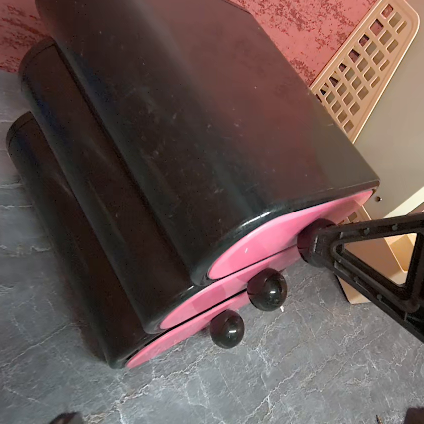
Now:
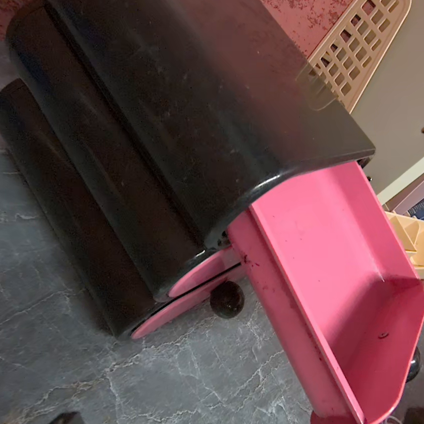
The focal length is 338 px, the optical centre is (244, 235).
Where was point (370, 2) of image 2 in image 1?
[378, 23]
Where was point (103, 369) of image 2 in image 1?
[113, 400]
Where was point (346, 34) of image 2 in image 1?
[354, 54]
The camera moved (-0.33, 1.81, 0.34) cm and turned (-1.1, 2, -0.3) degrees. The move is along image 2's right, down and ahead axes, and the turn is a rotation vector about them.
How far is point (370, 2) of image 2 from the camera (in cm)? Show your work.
In image 1: (378, 23)
Lens distortion: small, but non-square pixels can throw off triangulation
Depth ≈ 47.8 cm
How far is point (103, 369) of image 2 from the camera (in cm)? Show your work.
In image 1: (113, 400)
Lens distortion: small, but non-square pixels can throw off triangulation
Depth ≈ 23.6 cm
